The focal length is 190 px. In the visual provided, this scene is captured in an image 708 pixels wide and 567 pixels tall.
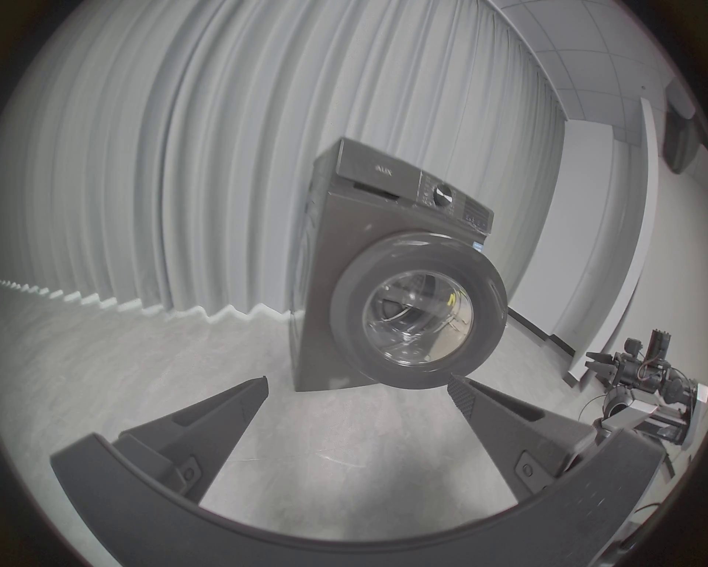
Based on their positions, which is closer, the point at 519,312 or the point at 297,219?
the point at 297,219

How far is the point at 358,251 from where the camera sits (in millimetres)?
480

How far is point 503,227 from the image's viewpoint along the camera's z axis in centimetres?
144.1

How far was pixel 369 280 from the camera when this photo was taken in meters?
0.485

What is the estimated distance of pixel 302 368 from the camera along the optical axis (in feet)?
2.010

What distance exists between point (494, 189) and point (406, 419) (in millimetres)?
1673

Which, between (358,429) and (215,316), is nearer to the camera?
(358,429)

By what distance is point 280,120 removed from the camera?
25.58 inches

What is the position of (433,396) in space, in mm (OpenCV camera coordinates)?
(396, 555, 817)

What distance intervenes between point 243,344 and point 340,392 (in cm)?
50.5

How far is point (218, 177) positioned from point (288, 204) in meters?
0.342

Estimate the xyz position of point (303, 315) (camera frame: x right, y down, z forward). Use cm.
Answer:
(-13.8, 9.0, 52.6)

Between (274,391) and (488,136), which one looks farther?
(488,136)

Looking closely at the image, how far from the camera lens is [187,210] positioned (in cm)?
67.3

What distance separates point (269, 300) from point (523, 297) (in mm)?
2940

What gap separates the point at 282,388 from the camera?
684 mm

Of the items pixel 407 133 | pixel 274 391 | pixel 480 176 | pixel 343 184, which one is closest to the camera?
pixel 343 184

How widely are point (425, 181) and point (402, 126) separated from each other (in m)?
0.649

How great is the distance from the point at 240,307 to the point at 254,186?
2.102 ft

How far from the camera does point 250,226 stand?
2.651ft

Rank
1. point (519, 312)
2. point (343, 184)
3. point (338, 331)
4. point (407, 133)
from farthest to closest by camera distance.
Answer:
point (519, 312)
point (407, 133)
point (338, 331)
point (343, 184)

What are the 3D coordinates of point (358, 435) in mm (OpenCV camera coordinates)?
(22, 553, 587)

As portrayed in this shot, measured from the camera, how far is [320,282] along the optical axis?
19.12 inches
